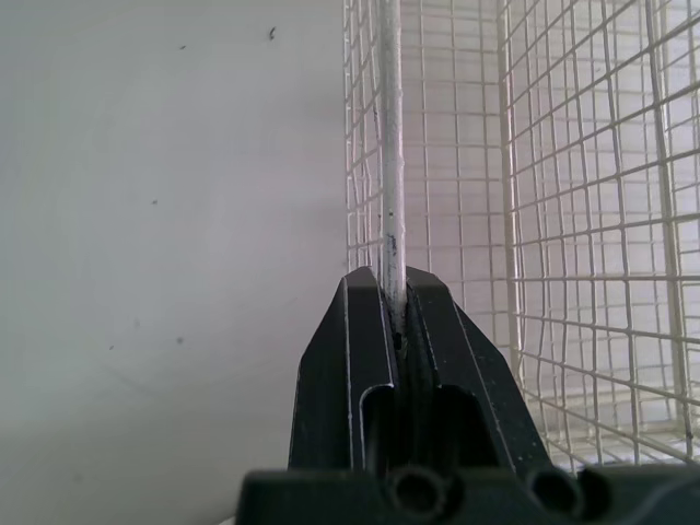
sensor-to-spot at pixel <258, 167> distance (centimeters):
18.4
sensor-to-spot at pixel <191, 30> distance (centimeters):
18.1
sensor-to-spot at pixel <123, 273> distance (centimeters):
17.5
